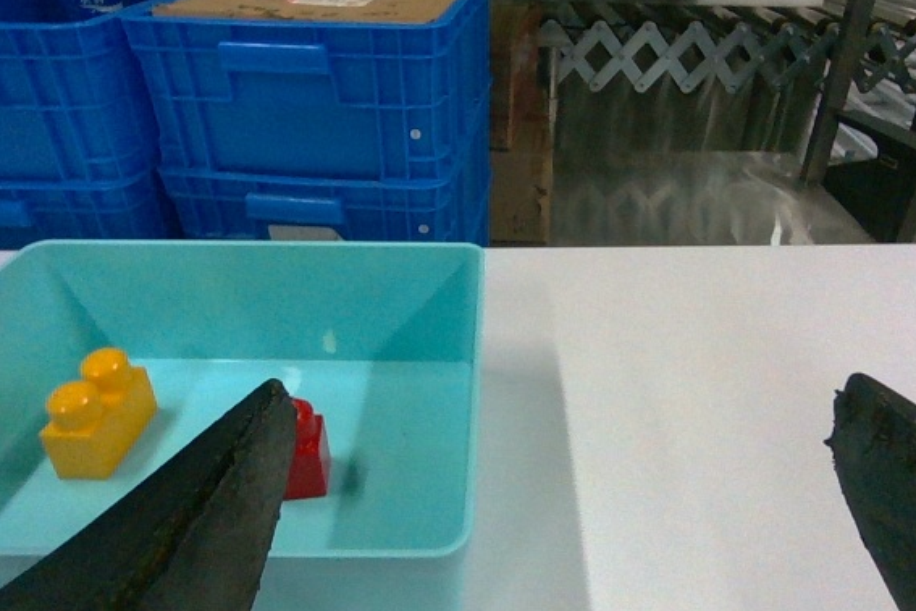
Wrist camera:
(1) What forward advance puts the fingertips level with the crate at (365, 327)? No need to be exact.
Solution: The crate at (365, 327) is 12 in ahead.
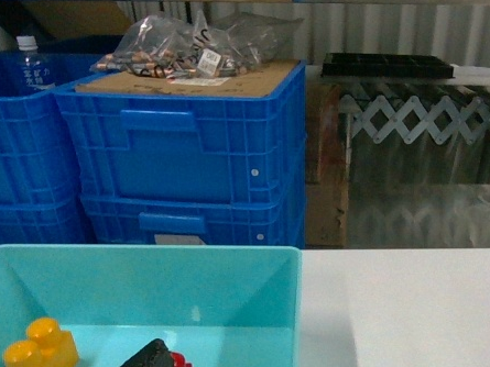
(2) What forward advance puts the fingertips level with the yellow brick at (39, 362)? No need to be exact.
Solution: The yellow brick at (39, 362) is 8 in ahead.
